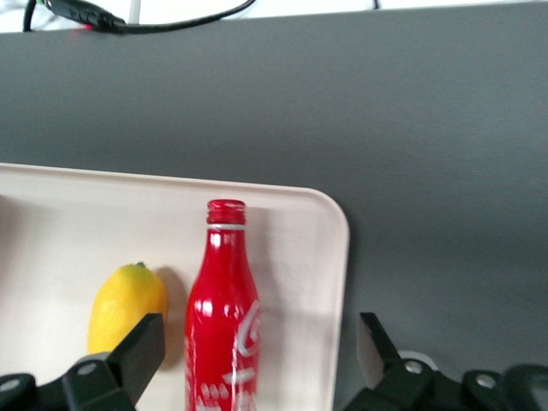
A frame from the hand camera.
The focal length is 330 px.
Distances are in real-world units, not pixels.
- Q: distance between the spot at column 522, row 118 and the spot at column 357, row 186?
- Close to 13.6 cm.
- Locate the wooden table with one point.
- I can't spot any wooden table.
- What's the distance to the spot at column 169, row 211 from the camera position?
- Its depth is about 29.3 cm.
- Where in the image do you see the bottle, and how far from the camera (in centimeters)?
- column 223, row 314, 21.8 cm
- At which pixel can you see a lemon, and how far away, in centimeters?
- column 128, row 307, 24.1 cm
